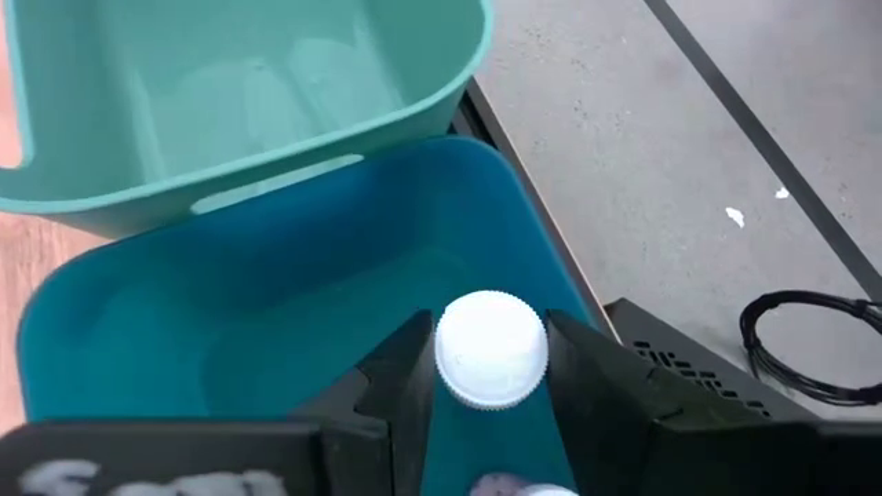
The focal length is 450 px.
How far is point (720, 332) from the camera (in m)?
1.05
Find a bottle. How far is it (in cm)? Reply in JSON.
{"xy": [491, 349], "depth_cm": 9.8}
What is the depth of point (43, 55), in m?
0.15
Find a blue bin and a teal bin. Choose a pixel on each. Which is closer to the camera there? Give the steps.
Blue bin: pixel (276, 296), depth: about 16.6 cm
Teal bin: pixel (248, 110), depth: about 19.8 cm
Compare the depths: 16.6 < 19.8
Answer: blue bin
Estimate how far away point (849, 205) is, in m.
1.21
